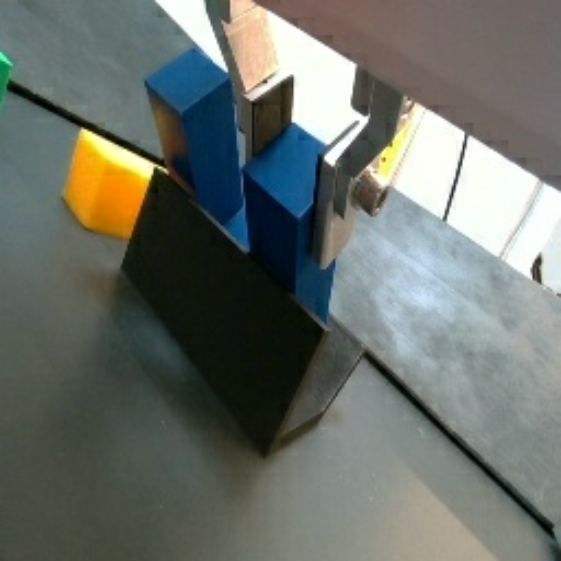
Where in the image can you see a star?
star not visible
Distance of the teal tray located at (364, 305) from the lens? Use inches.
teal tray not found
